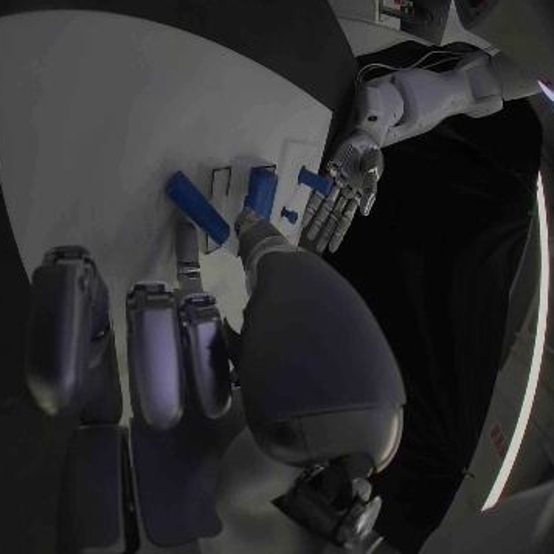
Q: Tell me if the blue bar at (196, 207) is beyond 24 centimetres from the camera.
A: no
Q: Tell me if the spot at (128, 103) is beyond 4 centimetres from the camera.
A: yes
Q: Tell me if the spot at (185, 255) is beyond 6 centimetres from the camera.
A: yes
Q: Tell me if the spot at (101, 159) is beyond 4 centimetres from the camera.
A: yes
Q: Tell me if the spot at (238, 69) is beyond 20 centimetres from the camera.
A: no
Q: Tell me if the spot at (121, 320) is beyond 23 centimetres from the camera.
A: no
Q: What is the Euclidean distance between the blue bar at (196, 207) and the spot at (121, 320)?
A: 7.9 centimetres
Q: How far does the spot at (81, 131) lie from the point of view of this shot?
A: 5.3 centimetres
